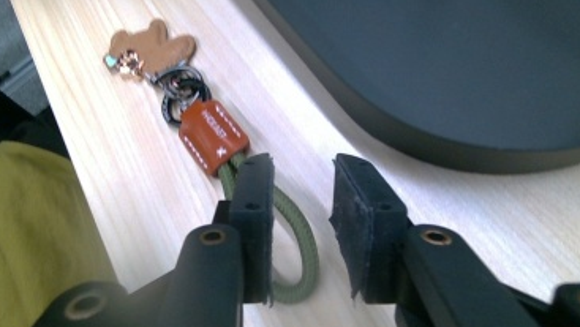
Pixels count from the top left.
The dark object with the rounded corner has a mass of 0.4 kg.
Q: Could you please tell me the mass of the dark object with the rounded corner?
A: The dark object with the rounded corner has a mass of 0.4 kg.
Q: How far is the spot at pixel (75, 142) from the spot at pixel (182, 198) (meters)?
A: 0.077 m
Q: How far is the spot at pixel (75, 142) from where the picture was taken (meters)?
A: 0.184 m
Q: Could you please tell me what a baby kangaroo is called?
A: A joey
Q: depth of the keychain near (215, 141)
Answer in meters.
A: 0.155 m
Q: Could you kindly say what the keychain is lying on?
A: A light wood-grain surface
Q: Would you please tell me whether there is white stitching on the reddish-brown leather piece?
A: Yes, there is white stitching on the reddish-brown leather piece.
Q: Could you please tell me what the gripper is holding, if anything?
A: The gripper isn't holding anything, as its jaws are open and the gap between them is empty.
